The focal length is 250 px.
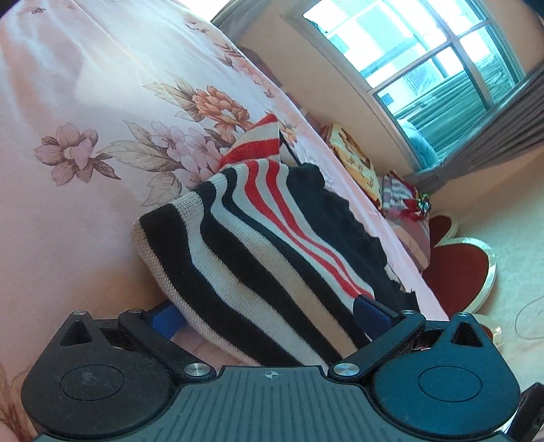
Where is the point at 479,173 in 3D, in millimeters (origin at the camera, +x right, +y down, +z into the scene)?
(1743, -532, 1578)

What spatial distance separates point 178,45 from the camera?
0.884 ft

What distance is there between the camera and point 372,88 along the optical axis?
155.1 centimetres

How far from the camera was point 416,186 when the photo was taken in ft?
5.868

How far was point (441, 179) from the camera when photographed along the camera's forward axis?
167.7 centimetres

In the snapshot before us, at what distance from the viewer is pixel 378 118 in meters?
1.628

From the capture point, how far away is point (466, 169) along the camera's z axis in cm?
155.6

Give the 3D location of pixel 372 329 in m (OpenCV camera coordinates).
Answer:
(0.050, 0.047, 0.114)

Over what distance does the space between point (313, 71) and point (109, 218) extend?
1863 millimetres

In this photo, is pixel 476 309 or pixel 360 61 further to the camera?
pixel 360 61

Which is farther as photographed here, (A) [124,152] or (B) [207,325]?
(A) [124,152]

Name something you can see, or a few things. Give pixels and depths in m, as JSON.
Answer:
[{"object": "floral sheet", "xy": [85, 135], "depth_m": 0.128}]

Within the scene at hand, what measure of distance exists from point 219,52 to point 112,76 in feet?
0.823

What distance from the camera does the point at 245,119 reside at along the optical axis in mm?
294

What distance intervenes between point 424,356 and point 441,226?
2142mm

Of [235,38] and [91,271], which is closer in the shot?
[91,271]

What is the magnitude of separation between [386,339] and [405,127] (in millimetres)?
2596

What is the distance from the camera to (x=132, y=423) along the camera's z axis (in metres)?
0.038
